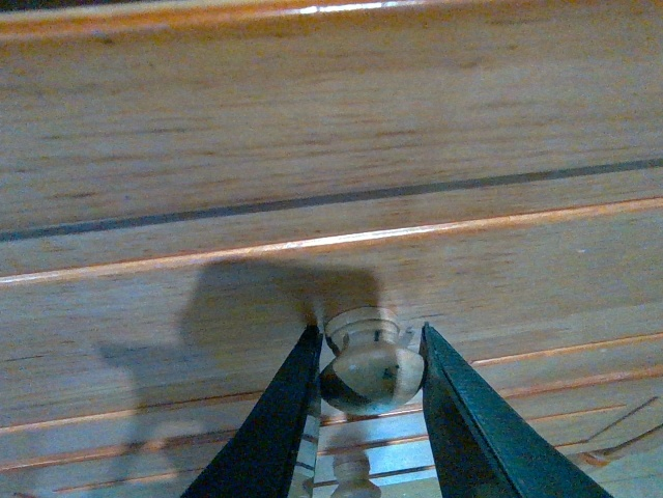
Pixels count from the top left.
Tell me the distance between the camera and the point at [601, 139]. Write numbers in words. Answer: Seven centimetres
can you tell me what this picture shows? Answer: two dark gripper fingers are around a shiny round knob on the front of a wooden piece of furniture, with a shadow cast on the wood.
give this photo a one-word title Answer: grasp
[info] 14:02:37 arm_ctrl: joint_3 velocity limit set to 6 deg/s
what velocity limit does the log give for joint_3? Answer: the log sets it to 6 deg/s.
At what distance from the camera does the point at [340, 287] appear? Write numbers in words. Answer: Nine centimetres
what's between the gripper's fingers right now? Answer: a round drawer knob
